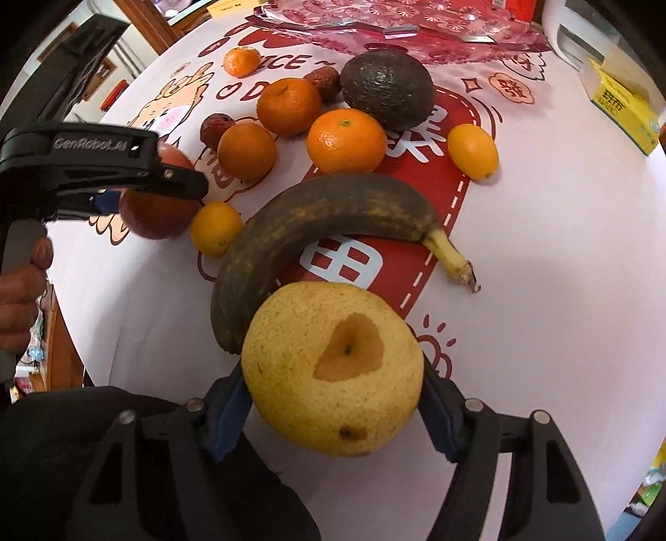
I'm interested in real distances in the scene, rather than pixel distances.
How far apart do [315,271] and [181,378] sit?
119 millimetres

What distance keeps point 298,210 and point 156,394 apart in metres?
0.169

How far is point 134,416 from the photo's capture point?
60 millimetres

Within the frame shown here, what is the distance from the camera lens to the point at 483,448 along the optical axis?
1.96 inches

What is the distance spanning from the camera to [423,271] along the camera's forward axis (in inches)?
5.12

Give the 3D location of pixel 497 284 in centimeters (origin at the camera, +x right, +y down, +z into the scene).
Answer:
(9.2, -0.1, 12.2)

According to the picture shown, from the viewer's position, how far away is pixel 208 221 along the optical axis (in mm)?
128

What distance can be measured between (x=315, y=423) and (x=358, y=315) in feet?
0.124

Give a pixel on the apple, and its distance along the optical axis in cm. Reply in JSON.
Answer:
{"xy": [160, 208], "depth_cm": 12.7}

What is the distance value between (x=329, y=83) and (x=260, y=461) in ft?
0.842

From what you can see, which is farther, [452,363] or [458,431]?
[452,363]

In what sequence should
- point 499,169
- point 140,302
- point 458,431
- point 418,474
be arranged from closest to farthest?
point 458,431 < point 418,474 < point 499,169 < point 140,302

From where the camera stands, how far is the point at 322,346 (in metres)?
0.077

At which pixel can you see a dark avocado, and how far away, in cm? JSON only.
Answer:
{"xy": [387, 90], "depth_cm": 10.8}

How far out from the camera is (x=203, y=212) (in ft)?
0.427

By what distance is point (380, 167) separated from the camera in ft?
0.476

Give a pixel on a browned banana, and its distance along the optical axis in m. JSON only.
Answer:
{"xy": [316, 233], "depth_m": 0.121}

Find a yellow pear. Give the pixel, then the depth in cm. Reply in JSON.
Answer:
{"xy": [333, 368], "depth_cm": 7.5}

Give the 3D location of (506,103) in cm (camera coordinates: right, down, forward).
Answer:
(15.1, -16.0, 14.0)

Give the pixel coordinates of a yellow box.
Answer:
(624, 108)

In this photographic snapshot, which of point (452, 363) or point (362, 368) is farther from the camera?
point (452, 363)

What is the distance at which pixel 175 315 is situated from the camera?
0.152 metres
